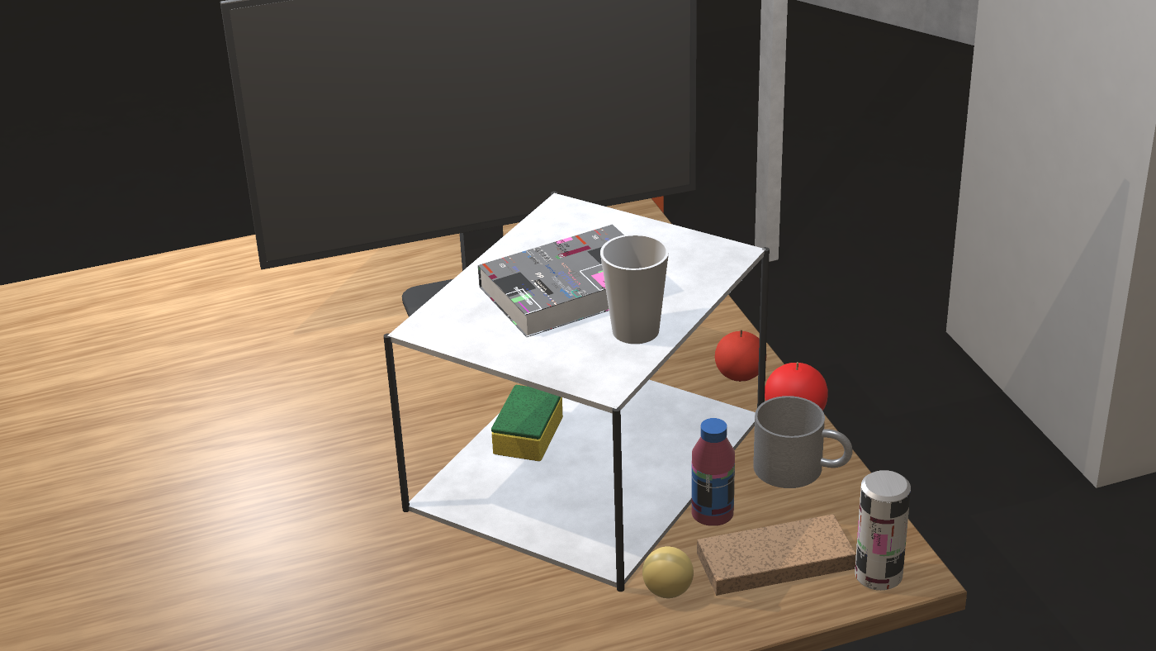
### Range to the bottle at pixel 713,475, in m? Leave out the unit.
2.07

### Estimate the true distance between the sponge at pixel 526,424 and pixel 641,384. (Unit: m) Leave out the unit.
0.31

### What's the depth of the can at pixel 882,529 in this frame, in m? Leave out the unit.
1.95

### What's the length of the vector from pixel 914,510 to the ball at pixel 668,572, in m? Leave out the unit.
1.54

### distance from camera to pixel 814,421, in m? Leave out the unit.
2.18

